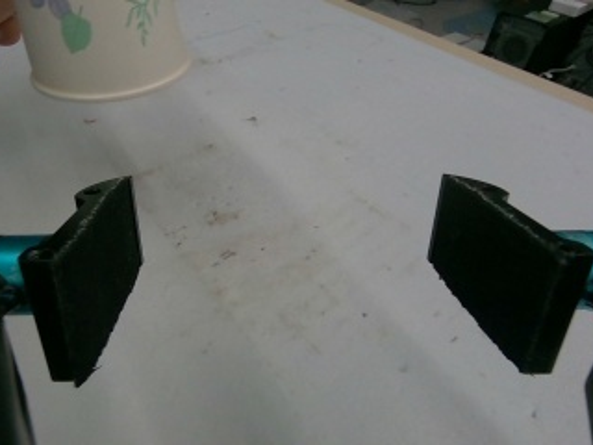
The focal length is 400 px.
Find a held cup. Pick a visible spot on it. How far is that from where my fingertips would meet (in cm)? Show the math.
Where the fingertips would meet: at (285, 245), depth ~ 11.2 cm
Held cup: at (100, 47), depth ~ 15.3 cm
Forward = object depth - fingertip depth = 15.3 - 11.2 = 4.1 cm
Right of the fingertips ~ -6.7 cm
Down from the fingertips ~ -7.3 cm
Distance = sqrt(forward**2 + right**2 + down**2) = sqrt(4.1**2 + (-6.7)**2 + (-7.3)**2) = 10.7 cm
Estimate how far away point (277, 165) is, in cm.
29.4
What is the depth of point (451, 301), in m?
0.215
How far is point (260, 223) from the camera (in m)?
0.254
